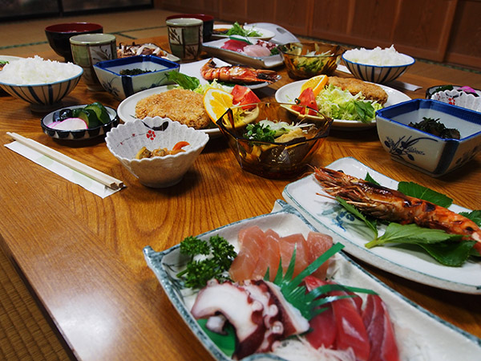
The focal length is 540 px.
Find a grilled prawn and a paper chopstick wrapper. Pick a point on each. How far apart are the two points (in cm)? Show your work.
Grilled prawn: pixel (396, 204), depth ≈ 55.2 cm
Paper chopstick wrapper: pixel (66, 166), depth ≈ 66.0 cm
Difference in the image plane ≈ 37.5 cm
Depth difference = 66.0 - 55.2 = 10.8 cm
Straight-line distance = √(difference in the image plane² + depth difference²) = √(37.5² + 10.8²) = 39.0 cm
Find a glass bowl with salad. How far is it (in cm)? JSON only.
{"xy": [273, 137], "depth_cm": 63.7}
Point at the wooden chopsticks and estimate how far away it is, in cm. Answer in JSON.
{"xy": [70, 162], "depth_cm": 65.3}
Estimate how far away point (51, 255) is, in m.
0.53
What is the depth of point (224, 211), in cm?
59.0
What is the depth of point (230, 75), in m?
0.88
